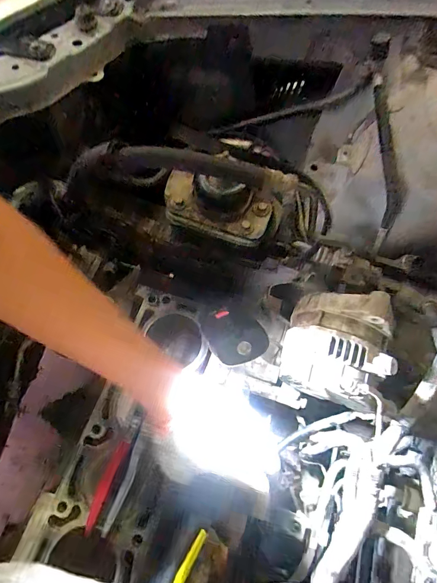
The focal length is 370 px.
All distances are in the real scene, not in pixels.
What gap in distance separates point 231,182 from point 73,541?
50.6 centimetres

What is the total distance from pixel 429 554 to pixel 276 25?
722mm

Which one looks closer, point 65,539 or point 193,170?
point 65,539

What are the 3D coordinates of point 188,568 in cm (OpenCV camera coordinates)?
(-3.2, 29.8, 39.4)

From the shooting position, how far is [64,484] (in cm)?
45.5

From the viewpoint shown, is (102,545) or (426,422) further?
(426,422)

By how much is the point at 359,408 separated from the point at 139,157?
50.8 cm

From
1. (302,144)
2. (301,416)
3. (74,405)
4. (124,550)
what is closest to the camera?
(124,550)

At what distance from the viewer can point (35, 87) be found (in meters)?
0.455

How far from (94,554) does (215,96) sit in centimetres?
64.6

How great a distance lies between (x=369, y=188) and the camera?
47.8 centimetres

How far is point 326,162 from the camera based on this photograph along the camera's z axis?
565 mm

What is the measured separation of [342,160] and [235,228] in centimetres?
18.0

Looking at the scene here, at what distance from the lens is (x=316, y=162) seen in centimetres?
57.5

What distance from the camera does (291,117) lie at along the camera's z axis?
61.6 centimetres

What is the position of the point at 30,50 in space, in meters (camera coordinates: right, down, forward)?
(-0.241, -0.309, 0.469)

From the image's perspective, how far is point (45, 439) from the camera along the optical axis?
0.827m

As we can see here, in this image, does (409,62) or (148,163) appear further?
(148,163)

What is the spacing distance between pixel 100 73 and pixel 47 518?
1.870 feet

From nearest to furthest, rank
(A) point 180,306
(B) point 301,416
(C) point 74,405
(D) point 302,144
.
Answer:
(A) point 180,306 < (D) point 302,144 < (B) point 301,416 < (C) point 74,405

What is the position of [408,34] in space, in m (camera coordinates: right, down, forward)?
(0.253, -0.342, 0.488)

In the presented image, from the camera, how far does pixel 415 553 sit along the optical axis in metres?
0.445

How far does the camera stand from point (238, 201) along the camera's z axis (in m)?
0.552
